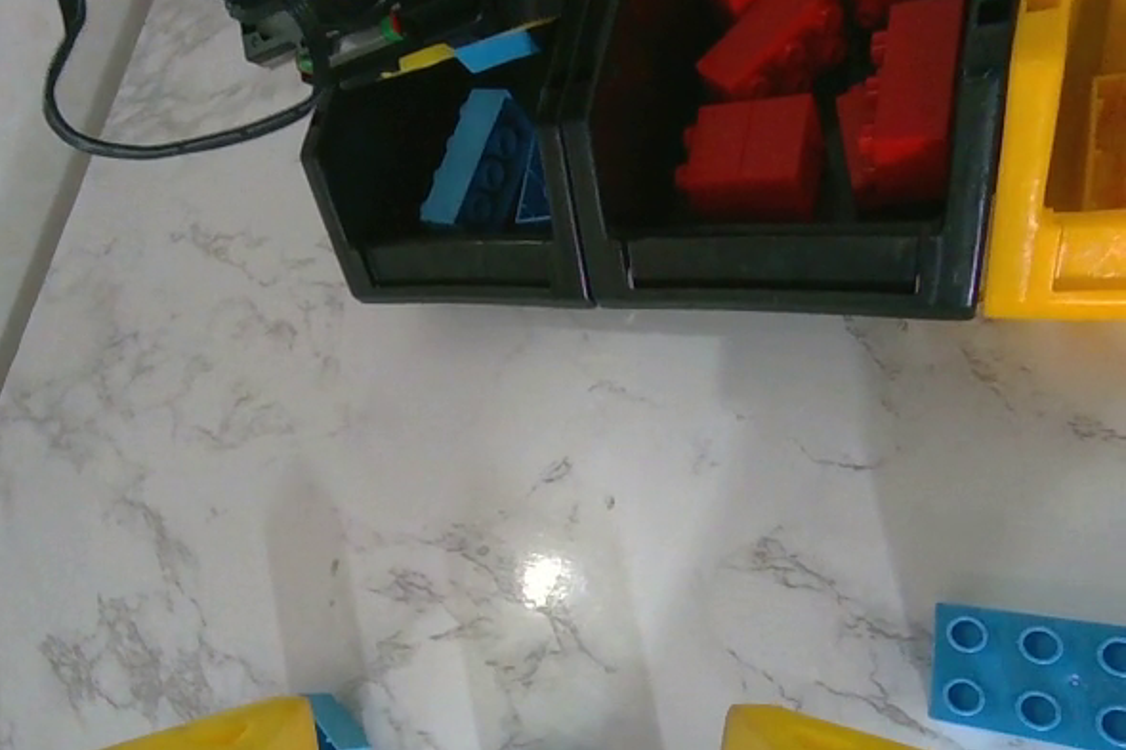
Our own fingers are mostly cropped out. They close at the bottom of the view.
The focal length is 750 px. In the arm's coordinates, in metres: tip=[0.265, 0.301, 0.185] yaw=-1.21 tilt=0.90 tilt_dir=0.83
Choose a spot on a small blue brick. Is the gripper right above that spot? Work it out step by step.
Small blue brick: at (1025, 674)
Spot straight below the gripper: (793, 730)
Error right in the image ~ 0.062 m
Error up in the image ~ 0.014 m
Image right, in the arm's axes = (cos(yaw), sin(yaw)) = (cos(-1.21), sin(-1.21)) = (0.353, -0.936)
Image up, in the arm's axes = (-sin(yaw), cos(yaw)) = (0.936, 0.353)
Move = error right * image right + error up * image up = 0.062 * (0.353, -0.936) + 0.014 * (0.936, 0.353) = (0.035, -0.053) m
New position = tip + move = (0.265, 0.301) + (0.035, -0.053) = (0.300, 0.248) m
Length of the move = sqrt(0.035**2 + (-0.053)**2) = 0.064 m
Lined up (within 0.02 m)? 0.064 >= 0.02, so no
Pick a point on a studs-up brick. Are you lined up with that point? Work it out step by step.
Studs-up brick: at (785, 42)
Spot straight below the gripper: (793, 730)
Error right in the image ~ 0.031 m
Error up in the image ~ 0.223 m
Image right, in the arm's axes = (cos(yaw), sin(yaw)) = (cos(-1.21), sin(-1.21)) = (0.353, -0.936)
Image up, in the arm's axes = (-sin(yaw), cos(yaw)) = (0.936, 0.353)
Move = error right * image right + error up * image up = 0.031 * (0.353, -0.936) + 0.223 * (0.936, 0.353) = (0.220, 0.050) m
New position = tip + move = (0.265, 0.301) + (0.220, 0.050) = (0.485, 0.351) m
Length of the move = sqrt(0.220**2 + 0.050**2) = 0.226 m
Lined up (within 0.02 m)? 0.226 >= 0.02, so no
